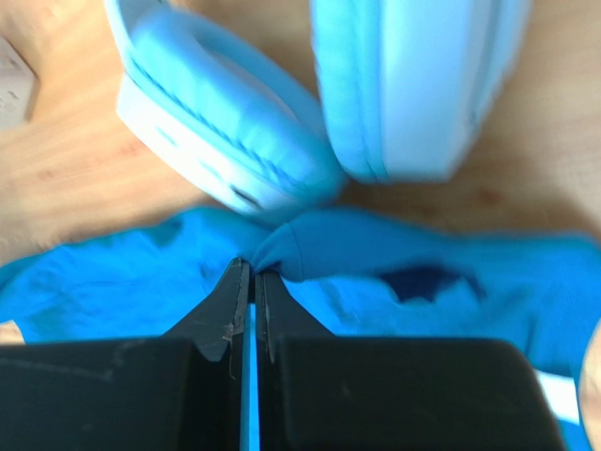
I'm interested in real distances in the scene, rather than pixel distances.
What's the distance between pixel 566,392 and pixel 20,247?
51.9 cm

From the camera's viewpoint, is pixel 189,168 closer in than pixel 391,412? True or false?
false

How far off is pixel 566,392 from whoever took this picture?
21.3 cm

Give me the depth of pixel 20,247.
44.2 cm

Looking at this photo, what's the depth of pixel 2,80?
29.3 cm

